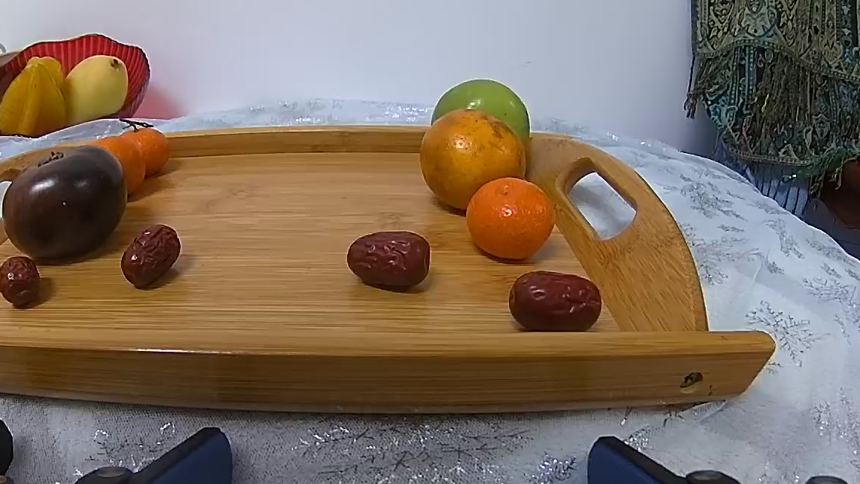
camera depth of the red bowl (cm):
54.8
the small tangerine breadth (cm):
3.6
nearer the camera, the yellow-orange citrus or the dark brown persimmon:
dark brown persimmon
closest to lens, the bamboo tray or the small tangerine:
bamboo tray
